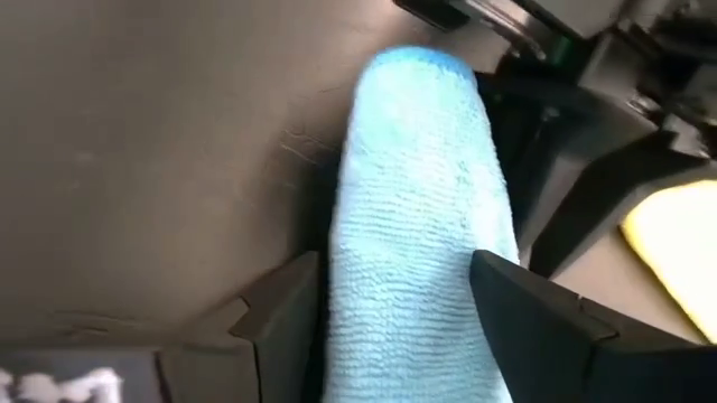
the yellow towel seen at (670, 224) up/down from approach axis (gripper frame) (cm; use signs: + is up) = -6.0
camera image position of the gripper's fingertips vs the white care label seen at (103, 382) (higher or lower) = higher
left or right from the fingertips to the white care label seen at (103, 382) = left
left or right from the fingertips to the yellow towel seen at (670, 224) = right
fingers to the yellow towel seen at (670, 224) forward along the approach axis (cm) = 16.6
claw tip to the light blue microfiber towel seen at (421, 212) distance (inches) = 0.7
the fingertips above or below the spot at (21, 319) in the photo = above
